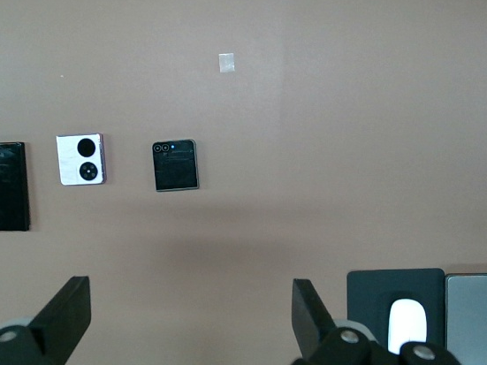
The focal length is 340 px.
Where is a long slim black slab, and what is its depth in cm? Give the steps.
Position in the image: (5, 186)
Opposite edges: (3, 142), (9, 231)
Size in pixels = √((9 - 3)² + (231 - 142)²) = 89 px
Physical size ≈ 15.6 cm
Depth = focal length × physical size / size in pixels = 340 × 15.6 / 89 = 59.6 cm
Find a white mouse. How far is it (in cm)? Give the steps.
Position in the image: (406, 324)
Opposite edges: (388, 325), (426, 327)
Size in pixels = √((426 - 388)² + (327 - 325)²) = 38 px
Physical size ≈ 6.1 cm
Depth = focal length × physical size / size in pixels = 340 × 6.1 / 38 = 54.6 cm
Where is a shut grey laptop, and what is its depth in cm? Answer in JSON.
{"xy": [469, 312], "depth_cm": 56.7}
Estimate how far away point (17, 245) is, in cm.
61.2
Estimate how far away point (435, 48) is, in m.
0.54
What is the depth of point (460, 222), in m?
0.56
